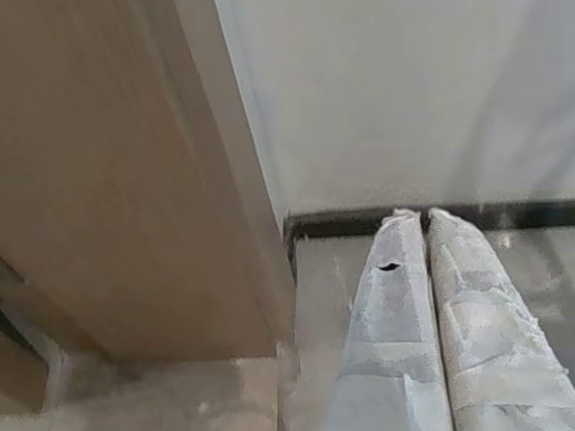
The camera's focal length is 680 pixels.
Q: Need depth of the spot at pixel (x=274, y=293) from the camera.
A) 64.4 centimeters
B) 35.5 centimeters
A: A)
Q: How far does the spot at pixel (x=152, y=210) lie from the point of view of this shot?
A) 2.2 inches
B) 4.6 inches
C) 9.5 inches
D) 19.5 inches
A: D)
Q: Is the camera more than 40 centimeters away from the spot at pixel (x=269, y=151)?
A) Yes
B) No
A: A)
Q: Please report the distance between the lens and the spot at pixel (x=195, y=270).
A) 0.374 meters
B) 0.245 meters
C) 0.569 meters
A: C)
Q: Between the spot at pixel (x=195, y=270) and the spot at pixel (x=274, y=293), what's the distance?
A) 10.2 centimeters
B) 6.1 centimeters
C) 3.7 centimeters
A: A)
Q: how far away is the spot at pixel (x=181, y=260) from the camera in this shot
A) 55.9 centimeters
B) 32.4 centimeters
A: A)
